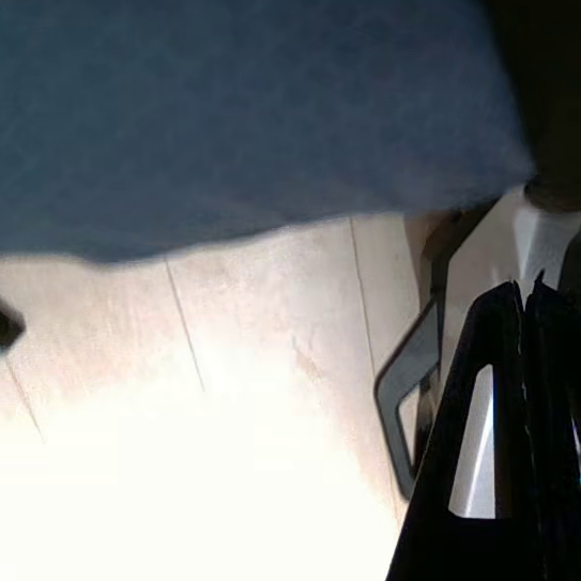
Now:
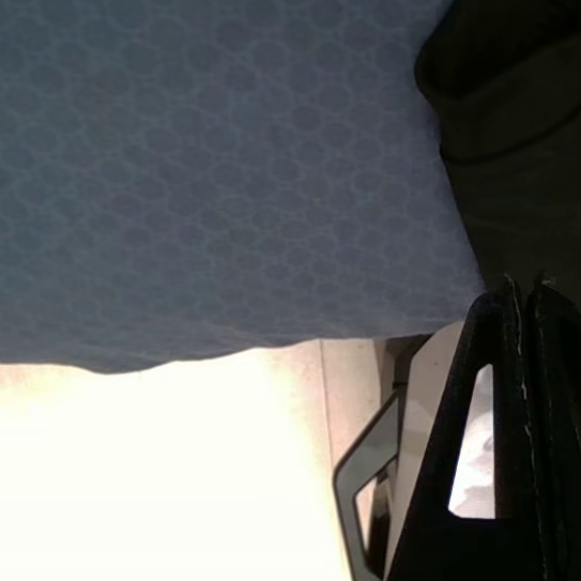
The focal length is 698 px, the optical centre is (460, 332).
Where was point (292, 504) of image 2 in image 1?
[337, 419]
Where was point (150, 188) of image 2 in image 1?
[105, 6]
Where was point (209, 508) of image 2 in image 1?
[255, 426]
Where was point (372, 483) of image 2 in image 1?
[415, 393]
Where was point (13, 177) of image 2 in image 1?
out of view
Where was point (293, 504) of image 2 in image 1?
[338, 419]
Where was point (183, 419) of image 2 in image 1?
[222, 338]
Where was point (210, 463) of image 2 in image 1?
[252, 381]
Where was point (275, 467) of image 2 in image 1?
[318, 383]
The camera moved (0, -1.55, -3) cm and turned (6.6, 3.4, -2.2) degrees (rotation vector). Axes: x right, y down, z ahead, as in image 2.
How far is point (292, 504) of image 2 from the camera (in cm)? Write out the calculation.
In image 1: (337, 419)
Lens distortion: small
With the camera's turn undone = (337, 419) rotated by (-6.6, -3.4, 2.2) degrees = (286, 498)
Disparity in x = 286 − 292 = -6 px, too small to triangulate
Depth ≈ 85.8 cm
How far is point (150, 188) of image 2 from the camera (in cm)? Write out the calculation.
In image 1: (105, 6)
Lens distortion: small
With the camera's turn undone = (105, 6) rotated by (-6.6, -3.4, 2.2) degrees = (81, 77)
Disparity in y = 77 − 188 = -111 px
Pixels from centre = 77 − 332 = -255 px
Depth = (focal length × move down − pixels from centre × move ahead) ÷ disparity = (698 × (-1.55) − (-255) × (-3)) ÷ (-111) = (-1081.9 − 765) ÷ (-111) = -1846.9 ÷ (-111) = 16.6 cm
